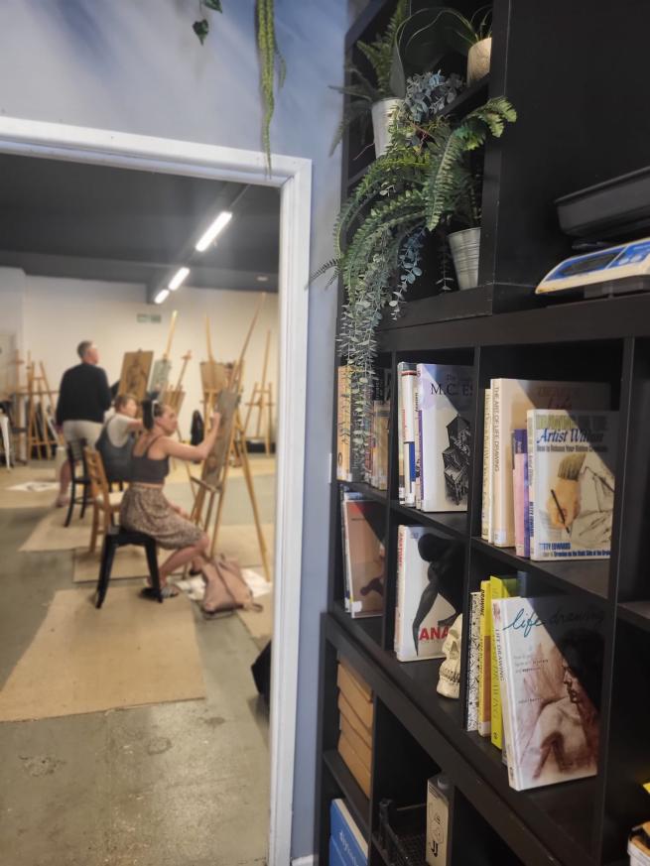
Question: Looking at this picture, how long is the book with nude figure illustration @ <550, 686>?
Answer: 1.0 feet or so.

